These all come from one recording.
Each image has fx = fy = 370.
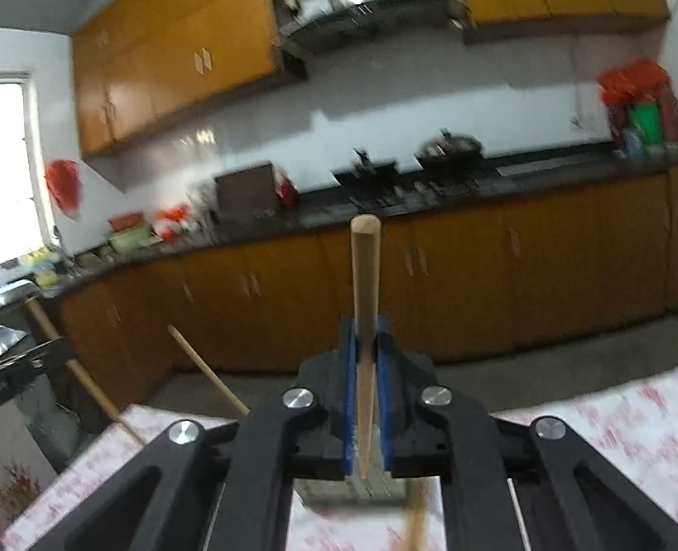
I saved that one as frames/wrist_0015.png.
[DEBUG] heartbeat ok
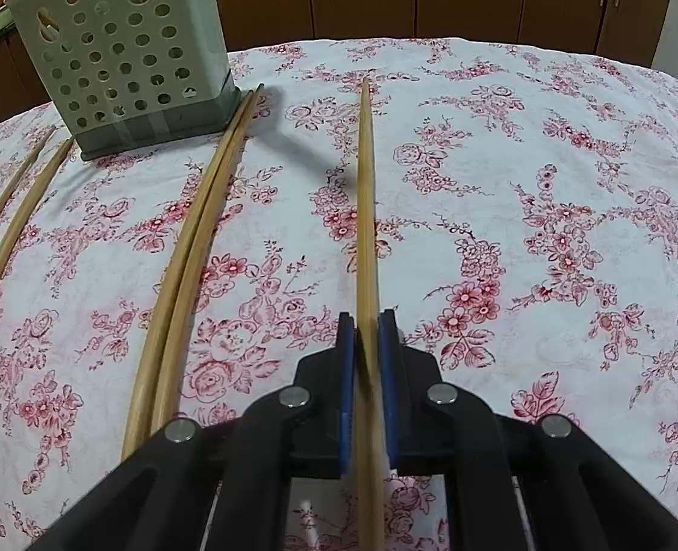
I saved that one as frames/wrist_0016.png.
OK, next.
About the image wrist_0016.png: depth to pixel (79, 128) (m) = 0.2
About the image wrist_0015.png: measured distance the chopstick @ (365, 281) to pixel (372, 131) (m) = 1.9
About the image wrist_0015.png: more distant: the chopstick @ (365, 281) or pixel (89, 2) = pixel (89, 2)
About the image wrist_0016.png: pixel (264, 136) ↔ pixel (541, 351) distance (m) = 0.2
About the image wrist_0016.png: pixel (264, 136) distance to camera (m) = 0.2
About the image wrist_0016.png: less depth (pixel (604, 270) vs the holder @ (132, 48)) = pixel (604, 270)
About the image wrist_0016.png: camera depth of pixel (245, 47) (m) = 1.2
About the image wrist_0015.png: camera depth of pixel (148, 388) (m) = 1.9
